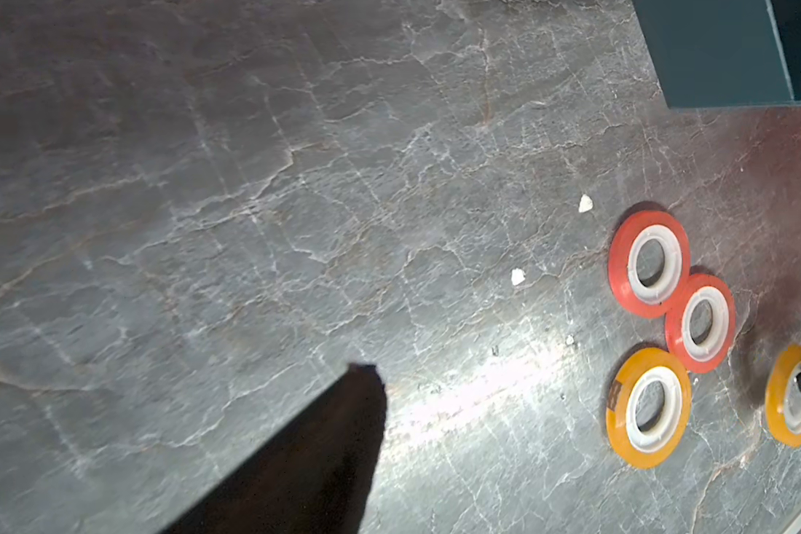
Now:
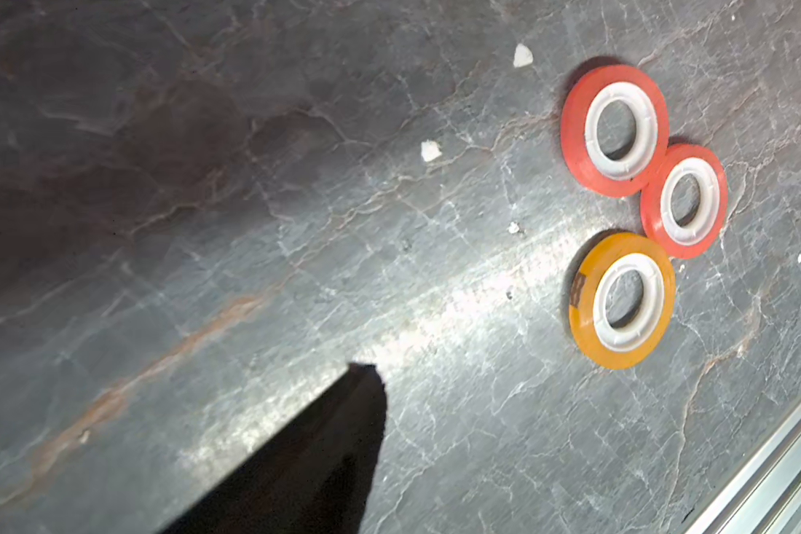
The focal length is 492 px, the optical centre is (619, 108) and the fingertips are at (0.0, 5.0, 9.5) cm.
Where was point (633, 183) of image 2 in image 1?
[661, 306]
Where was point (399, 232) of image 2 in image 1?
[491, 339]
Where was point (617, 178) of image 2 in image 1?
[649, 302]
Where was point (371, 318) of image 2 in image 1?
[466, 409]
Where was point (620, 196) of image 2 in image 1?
[650, 316]
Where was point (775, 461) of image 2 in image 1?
out of view
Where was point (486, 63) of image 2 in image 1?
[560, 210]
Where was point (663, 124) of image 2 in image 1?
[686, 258]
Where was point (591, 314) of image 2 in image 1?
[624, 417]
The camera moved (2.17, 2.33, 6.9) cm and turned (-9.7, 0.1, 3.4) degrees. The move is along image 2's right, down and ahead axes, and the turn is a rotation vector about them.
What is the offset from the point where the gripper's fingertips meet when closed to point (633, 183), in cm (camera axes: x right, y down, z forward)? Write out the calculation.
Same point in image 1: (661, 306)
Lens distortion: small
Corrected for the turn = (661, 306) rotated by (9.7, -0.1, -3.4) degrees = (667, 212)
Shift in x = 667 - 633 = 34 px
Pixels from centre = 667 - 619 = 48 px
Depth = (focal length × move right - pixels from centre × move ahead) / shift = (492 × 2.17 - 48 × 6.9) / 34 = (1067.64 - 331.2) / 34 = 736.44 / 34 = 21.7 cm
Right of the camera ≈ 0.6 cm
Down from the camera ≈ 3.1 cm
Offset = (right, down, depth) - fingertips = (0.6, 3.1, 21.7) - (0.0, 5.0, 9.5) = (0.6, -1.9, 12.2) cm
Between the fingers? no
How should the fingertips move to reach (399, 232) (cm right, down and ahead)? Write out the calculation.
Same point in image 1: (491, 339)
Lens distortion: small
Corrected for the turn = (491, 339) rotated by (9.7, -0.1, -3.4) degrees = (509, 251)
Shift in x = 509 - 399 = 110 px
Pixels from centre = 509 - 619 = -110 px
Depth = (focal length × move right - pixels from centre × move ahead) / shift = (492 × 2.17 - (-110) × 6.9) / 110 = (1067.64 - (-759)) / 110 = 1826.64 / 110 = 16.6 cm
Right of the camera ≈ -7.4 cm
Down from the camera ≈ 3.9 cm
Offset = (right, down, depth) - fingertips = (-7.4, 3.9, 16.6) - (0.0, 5.0, 9.5) = (-7.4, -1.1, 7.1) cm
Between the fingers? no
